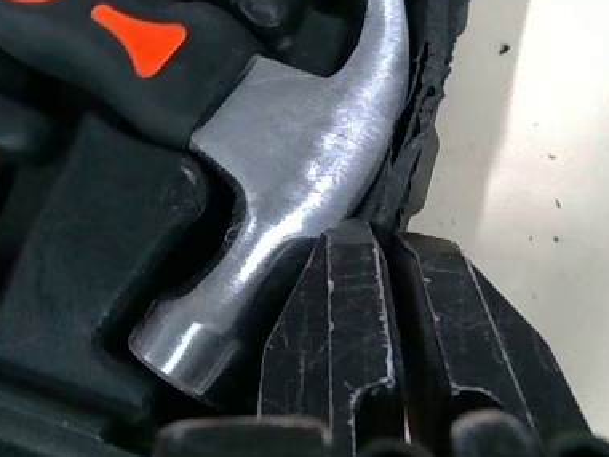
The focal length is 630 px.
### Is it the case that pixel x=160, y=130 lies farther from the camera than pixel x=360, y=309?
yes

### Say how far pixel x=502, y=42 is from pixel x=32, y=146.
Measured in 3D, the distance from pixel x=502, y=42 to pixel x=32, y=146 is 10.0 cm.

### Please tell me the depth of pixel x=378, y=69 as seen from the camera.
The scene depth at pixel x=378, y=69 is 12.0 cm.

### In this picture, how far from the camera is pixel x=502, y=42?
The scene depth at pixel x=502, y=42 is 13.7 cm.

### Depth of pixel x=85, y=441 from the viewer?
Pixel x=85, y=441 has a depth from the camera of 10.3 cm.

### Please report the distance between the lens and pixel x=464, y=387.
Measured from the camera, pixel x=464, y=387 is 6.4 cm away.

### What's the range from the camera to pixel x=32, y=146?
Pixel x=32, y=146 has a depth from the camera of 12.2 cm.

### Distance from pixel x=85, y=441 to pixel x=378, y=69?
Taking depth into account, pixel x=378, y=69 and pixel x=85, y=441 are 8.3 cm apart.

